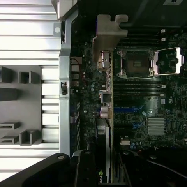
[request] Depth estimate for the square processor socket near <136, 62>, please. (Unit: centimetres) Just the number.
[reply] 38.6
[request] The surface at <18, 30> is how far from the camera? (Unit: centimetres) Just the number.
[reply] 40.5
[request] Compute the norm of the vector from the surface at <45, 74> to the square processor socket near <136, 62>. (Unit: centimetres) Just the number.
[reply] 24.0
[request] Kindly provide the distance between the surface at <18, 30> and the surface at <67, 76>. (Unit: centimetres) Just the number.
[reply] 27.0
[request] Give me the difference in range between the surface at <45, 74> and the surface at <65, 103>, the first being farther. (Unit: centimetres) Just the number.
[reply] 16.8
